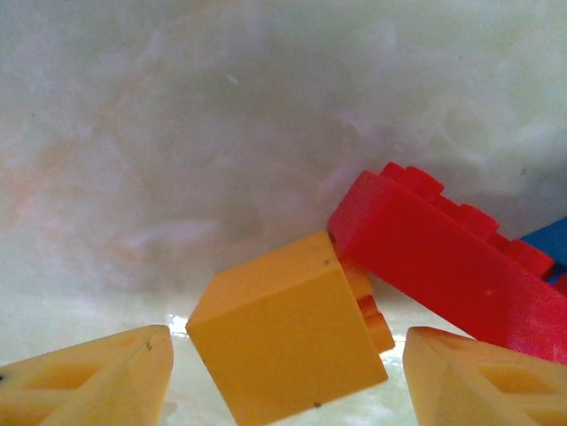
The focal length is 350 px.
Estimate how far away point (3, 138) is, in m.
0.102
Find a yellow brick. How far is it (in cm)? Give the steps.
Pixel: (278, 332)
Opposite edges: (207, 366), (356, 304)
Size in the image = √((356 - 207)² + (366 - 304)²) = 161 px
True size ≈ 3.7 cm
Distance = focal length · true size / size in the image = 350 · 3.7 / 161 = 8.0 cm
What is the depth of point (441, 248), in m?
0.075
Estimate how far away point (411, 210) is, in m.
0.073
